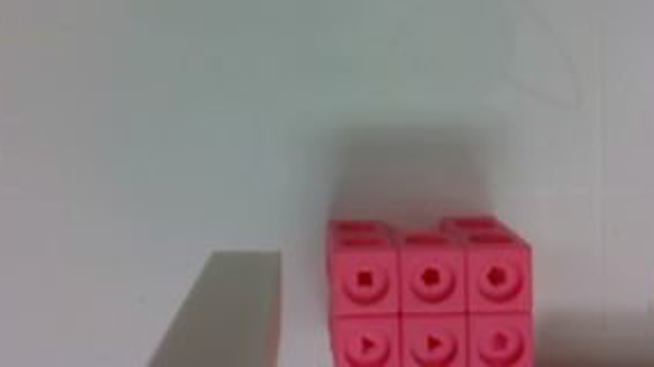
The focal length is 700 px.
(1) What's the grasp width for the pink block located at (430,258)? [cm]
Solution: Somewhere near 1.9 cm.
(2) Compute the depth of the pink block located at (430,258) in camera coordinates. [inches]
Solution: That's 8.3 in.
